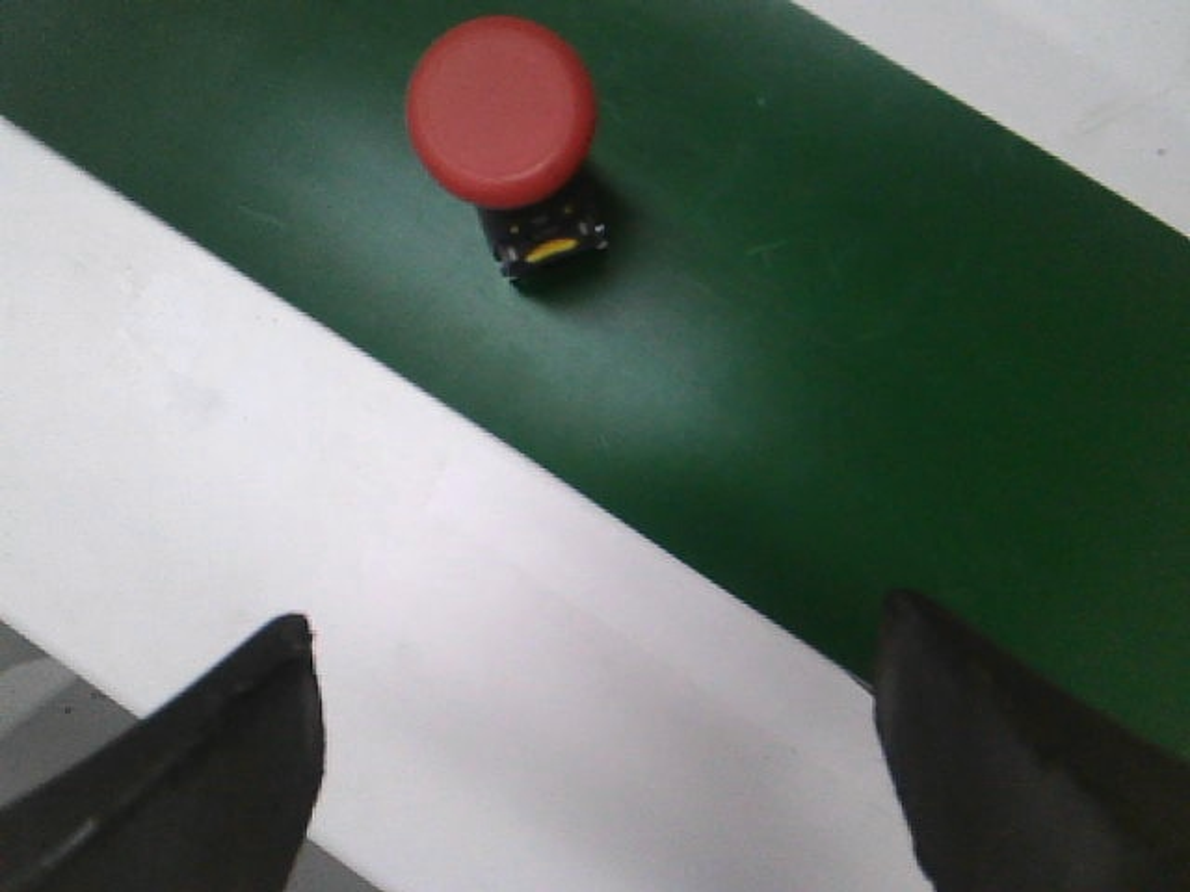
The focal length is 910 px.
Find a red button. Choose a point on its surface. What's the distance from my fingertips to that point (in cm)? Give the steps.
Where the fingertips would meet: at (612, 675), depth ≈ 11.7 cm
Red button: at (502, 93), depth ≈ 18.1 cm
Forward = object depth - fingertip depth = 18.1 - 11.7 = 6.4 cm
Right of the fingertips ≈ -2.0 cm
Down from the fingertips ≈ -9.7 cm
Straight-line distance = √(forward² + right² + down²) = √(6.4² + (-2.0)² + (-9.7)²) = 11.8 cm
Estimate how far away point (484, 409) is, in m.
0.254
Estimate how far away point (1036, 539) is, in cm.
24.6
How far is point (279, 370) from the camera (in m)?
0.329
